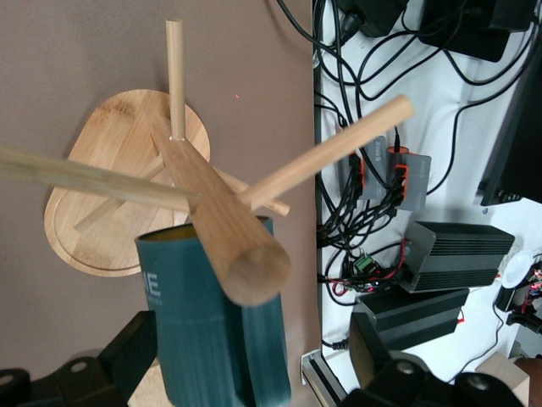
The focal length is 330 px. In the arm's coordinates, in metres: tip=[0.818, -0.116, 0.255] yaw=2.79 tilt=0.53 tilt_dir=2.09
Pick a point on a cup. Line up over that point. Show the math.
Cup: at (212, 331)
Where the gripper would land: (253, 331)
Offset right in the image ≈ -0.020 m
Offset up in the image ≈ 0.011 m
Image right, in the arm's axes = (cos(yaw), sin(yaw)) = (cos(2.79), sin(2.79)) = (-0.939, 0.344)
Image up, in the arm's axes = (-sin(yaw), cos(yaw)) = (-0.344, -0.939)
Move = offset right × image right + offset up × image up = -0.020 × (-0.939, 0.344) + 0.011 × (-0.344, -0.939) = (0.015, -0.017) m
New position = tip + move = (0.818, -0.116) + (0.015, -0.017) = (0.833, -0.133) m
Distance to move = √(0.015² + (-0.017)²) = 0.023 m
Lined up before the move (within 0.02 m)? 0.023 ≥ 0.02, so no
